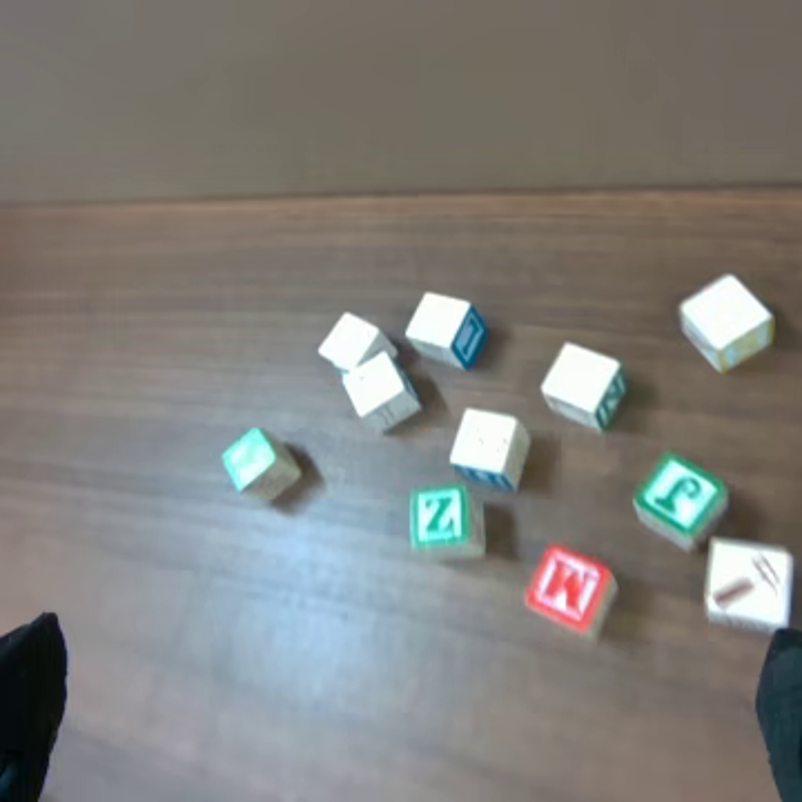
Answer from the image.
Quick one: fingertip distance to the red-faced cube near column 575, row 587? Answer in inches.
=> 9.6 in.
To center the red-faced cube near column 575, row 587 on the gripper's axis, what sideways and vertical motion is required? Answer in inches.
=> Right: 2.8 in, down: 5.4 in.
